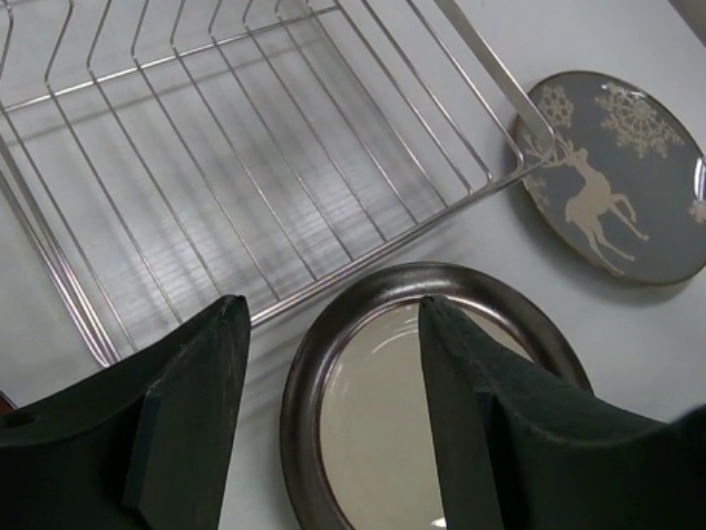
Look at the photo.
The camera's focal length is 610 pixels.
Query: Does the left half of the photo contain less or more of the white deer than the right half?
Result: less
Query: Which way should the white deer slide to reach the farther side edge of the photo, right or left?
Result: left
Query: Cutting the print down the middle and keeping only the left piece, would you still have most of the rack at (218, 95)?
Result: yes
